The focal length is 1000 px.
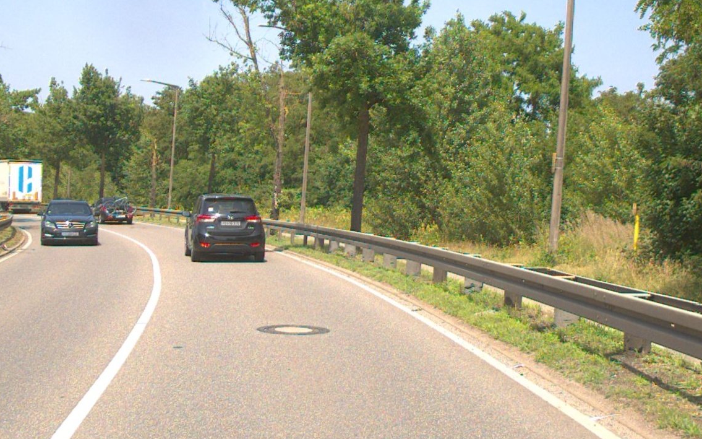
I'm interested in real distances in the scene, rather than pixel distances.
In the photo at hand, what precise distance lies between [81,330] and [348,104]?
14663mm

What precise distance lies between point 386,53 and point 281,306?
1159 centimetres

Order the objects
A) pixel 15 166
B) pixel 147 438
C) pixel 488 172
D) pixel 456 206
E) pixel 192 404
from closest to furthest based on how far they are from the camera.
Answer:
1. pixel 147 438
2. pixel 192 404
3. pixel 488 172
4. pixel 456 206
5. pixel 15 166

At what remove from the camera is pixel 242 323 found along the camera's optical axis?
12.1m

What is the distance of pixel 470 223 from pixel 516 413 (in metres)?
27.0

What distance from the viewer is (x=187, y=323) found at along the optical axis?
12151 millimetres

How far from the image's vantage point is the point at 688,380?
772cm

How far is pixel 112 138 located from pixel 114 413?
6606 centimetres

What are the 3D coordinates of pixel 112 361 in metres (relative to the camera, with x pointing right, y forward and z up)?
(-2.22, 9.30, -1.26)

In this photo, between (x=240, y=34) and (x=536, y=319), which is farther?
(x=240, y=34)

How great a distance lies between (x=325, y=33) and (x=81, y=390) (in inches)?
707

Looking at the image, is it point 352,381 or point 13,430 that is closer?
point 13,430

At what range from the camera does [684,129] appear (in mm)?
17784

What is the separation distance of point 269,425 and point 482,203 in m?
25.3

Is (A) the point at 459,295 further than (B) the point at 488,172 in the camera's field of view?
No

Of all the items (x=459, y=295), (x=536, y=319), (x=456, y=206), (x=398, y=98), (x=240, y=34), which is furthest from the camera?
(x=240, y=34)

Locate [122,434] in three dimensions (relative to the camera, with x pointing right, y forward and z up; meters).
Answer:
(-1.48, 6.45, -1.33)

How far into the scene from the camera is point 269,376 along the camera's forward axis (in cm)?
859

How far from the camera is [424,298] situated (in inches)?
583

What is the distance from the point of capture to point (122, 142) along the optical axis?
2777 inches

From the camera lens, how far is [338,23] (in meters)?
25.5

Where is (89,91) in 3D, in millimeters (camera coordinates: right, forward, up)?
(-18564, 70514, 8700)

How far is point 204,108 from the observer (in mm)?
48559
